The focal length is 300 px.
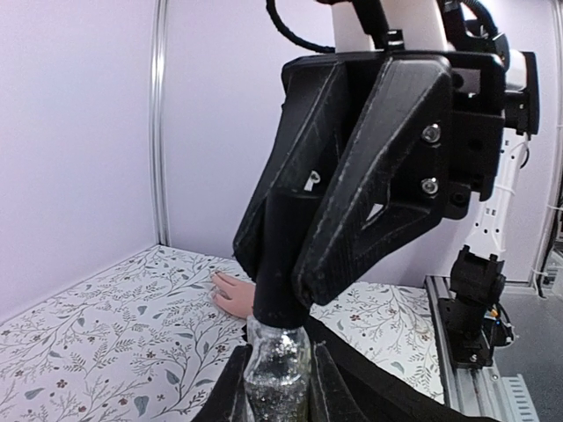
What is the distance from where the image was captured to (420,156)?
95 mm

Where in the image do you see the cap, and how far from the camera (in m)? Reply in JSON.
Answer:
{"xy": [280, 265], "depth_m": 0.073}

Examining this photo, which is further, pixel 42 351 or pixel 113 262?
pixel 113 262

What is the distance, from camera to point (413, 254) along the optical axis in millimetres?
645

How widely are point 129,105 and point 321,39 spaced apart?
1.654ft

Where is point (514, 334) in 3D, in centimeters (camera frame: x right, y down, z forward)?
(41.5, 22.5, 38.2)

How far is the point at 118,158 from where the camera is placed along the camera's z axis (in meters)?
0.675

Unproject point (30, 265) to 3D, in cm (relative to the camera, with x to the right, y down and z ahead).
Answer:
(-50.3, 11.8, 45.6)

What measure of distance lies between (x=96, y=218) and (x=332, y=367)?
71.5 cm

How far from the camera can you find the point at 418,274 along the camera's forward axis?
25.58 inches

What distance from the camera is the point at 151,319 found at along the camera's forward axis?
1.520ft

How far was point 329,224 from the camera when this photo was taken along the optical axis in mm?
68

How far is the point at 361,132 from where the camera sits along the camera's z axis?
78 mm

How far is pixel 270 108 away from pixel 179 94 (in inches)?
10.54

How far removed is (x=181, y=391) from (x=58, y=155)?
519 mm

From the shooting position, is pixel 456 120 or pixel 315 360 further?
pixel 456 120

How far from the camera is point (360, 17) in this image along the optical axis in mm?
95

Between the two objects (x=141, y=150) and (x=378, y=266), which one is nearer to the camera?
(x=378, y=266)
